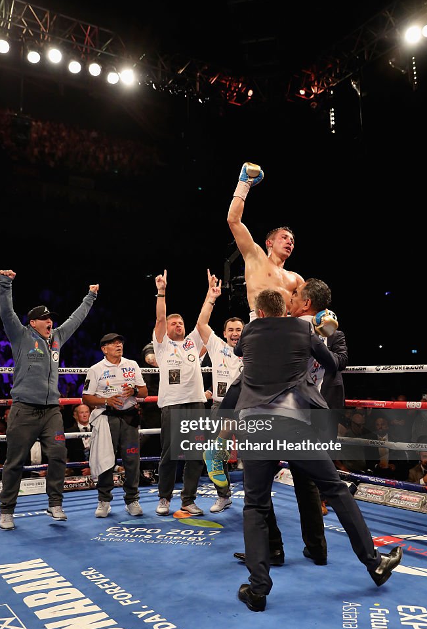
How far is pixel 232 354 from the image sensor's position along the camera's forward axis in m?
3.95

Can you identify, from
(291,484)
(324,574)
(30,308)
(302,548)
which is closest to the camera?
(324,574)

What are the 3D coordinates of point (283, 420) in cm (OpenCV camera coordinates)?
(30, 45, 208)

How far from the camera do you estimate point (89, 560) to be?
8.26ft

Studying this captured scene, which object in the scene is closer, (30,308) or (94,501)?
(94,501)

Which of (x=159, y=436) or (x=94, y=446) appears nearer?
(x=94, y=446)

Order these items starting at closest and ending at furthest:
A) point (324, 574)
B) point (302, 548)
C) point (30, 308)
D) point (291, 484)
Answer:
point (324, 574)
point (302, 548)
point (291, 484)
point (30, 308)

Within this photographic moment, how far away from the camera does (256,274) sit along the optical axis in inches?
108

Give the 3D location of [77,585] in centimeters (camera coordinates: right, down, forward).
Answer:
(-60, 120, 216)

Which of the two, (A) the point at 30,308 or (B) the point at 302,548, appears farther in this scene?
(A) the point at 30,308

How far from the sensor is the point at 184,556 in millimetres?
2598

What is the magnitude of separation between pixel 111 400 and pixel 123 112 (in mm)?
7232

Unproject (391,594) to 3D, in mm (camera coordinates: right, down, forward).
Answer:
(751, 1186, 2058)

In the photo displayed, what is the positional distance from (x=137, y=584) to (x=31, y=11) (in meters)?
6.60

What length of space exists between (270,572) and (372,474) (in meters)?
2.80

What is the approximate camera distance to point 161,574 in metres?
2.31

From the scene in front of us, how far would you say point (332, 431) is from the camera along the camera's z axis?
3487 millimetres

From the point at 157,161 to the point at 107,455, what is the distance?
762 centimetres

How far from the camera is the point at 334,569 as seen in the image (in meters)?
2.38

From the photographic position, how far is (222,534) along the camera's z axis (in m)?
3.03

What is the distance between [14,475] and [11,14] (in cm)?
531

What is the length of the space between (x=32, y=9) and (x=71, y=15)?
1.88 feet

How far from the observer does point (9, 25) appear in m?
5.86
